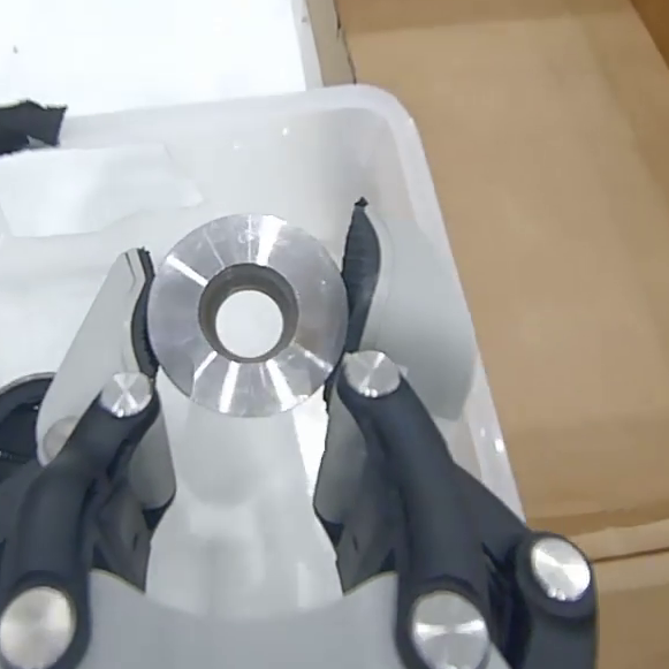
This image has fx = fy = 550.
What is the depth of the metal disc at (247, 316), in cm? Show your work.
Real size: about 4.1 cm
Edge pixels: (247, 215), (247, 416)
Apparent size = 416 - 215 = 201 px
Distance from the camera = focal length * real size / apparent size = 550 * 4.1 / 201 = 11.2 cm
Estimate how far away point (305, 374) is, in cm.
10.9
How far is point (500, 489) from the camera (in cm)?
13.1
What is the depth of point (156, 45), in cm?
33.0
